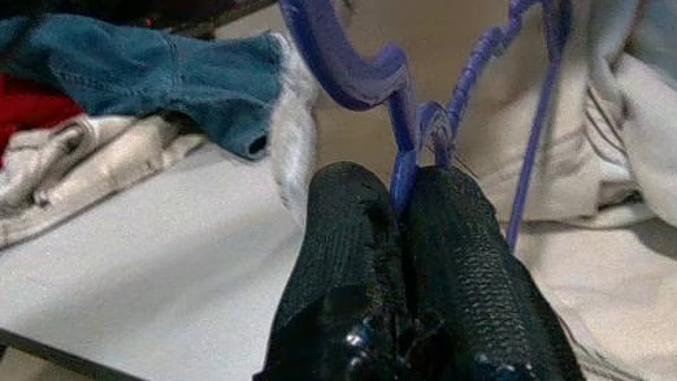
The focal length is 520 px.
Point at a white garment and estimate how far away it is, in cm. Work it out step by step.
Pixel: (57, 170)
Edge pixels: (36, 130), (78, 213)
Apparent size = √((78 − 36)² + (213 − 130)²) = 93 px
True size ≈ 9.0 cm
Distance = focal length × true size / apparent size = 520 × 9.0 / 93 = 50.3 cm
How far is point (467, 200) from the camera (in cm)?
7.8
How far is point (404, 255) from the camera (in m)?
0.07
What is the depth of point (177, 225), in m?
0.42
